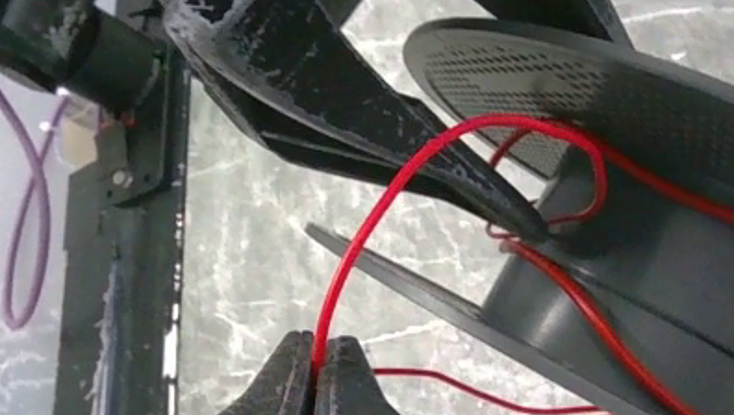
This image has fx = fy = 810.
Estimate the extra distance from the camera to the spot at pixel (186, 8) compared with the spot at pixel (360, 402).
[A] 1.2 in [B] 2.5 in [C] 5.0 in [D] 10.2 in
A
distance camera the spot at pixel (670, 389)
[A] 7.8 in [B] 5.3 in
A
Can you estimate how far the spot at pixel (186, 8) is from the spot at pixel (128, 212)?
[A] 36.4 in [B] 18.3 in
B
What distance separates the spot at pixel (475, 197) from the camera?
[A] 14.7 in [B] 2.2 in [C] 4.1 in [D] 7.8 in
D
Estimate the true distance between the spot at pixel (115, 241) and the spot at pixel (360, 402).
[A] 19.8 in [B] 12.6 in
A
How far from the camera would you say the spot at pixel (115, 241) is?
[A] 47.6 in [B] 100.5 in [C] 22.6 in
C
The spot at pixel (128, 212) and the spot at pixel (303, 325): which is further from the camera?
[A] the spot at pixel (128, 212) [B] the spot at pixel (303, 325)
A
